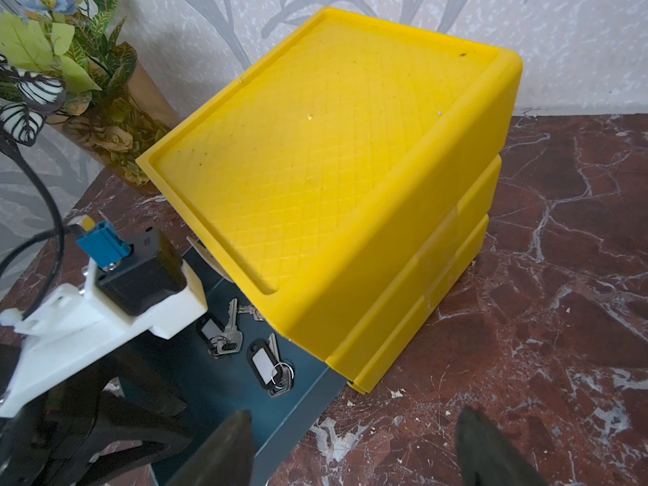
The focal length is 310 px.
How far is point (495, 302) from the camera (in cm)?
34.0
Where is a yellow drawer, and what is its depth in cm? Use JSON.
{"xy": [320, 168], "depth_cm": 18.3}
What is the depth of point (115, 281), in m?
0.149
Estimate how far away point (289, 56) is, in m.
0.247
